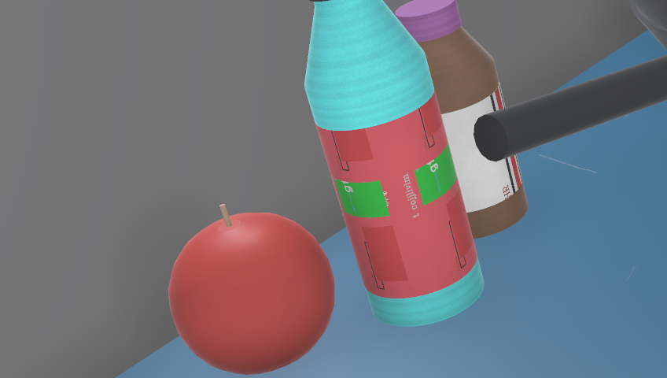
Which of the spot at x=300, y=172 and the spot at x=35, y=302 is at the front, depth-wise? spot at x=35, y=302
am i right that the spot at x=218, y=224 is further from camera than the spot at x=300, y=2 no
How far does the camera sit from the spot at x=561, y=94, in m? Number only. 0.582
Estimate the camera's range to the spot at x=652, y=308. Use m. Number only. 0.521
Quick one: depth of the spot at x=130, y=39, in m? Number only. 0.576
Kindly provide the distance between the spot at x=652, y=308 and the spot at x=300, y=172. Use m. Number only. 0.207
